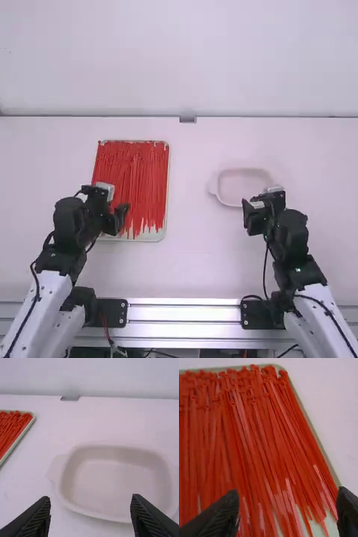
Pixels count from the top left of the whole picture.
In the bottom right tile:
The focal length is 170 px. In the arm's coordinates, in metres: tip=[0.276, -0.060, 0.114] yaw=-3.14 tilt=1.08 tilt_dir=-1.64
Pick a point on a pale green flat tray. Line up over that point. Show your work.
Pale green flat tray: pixel (332, 470)
Spot straight below the gripper: (272, 528)
Error right in the image ≈ 0.090 m
Error up in the image ≈ 0.082 m
Image right, in the arm's axes = (cos(yaw), sin(yaw)) = (cos(-3.14), sin(-3.14)) = (-1.000, -0.002)
Image up, in the arm's axes = (-sin(yaw), cos(yaw)) = (0.002, -1.000)
Move = error right × image right + error up × image up = 0.090 × (-1.000, -0.002) + 0.082 × (0.002, -1.000) = (-0.090, -0.082) m
Target = tip + move = (0.276, -0.060) + (-0.090, -0.082) = (0.186, -0.142) m
Distance to move = √((-0.090)² + (-0.082)²) = 0.122 m
Lined up to begin with (within 0.02 m)? 0.122 ≥ 0.02, so no
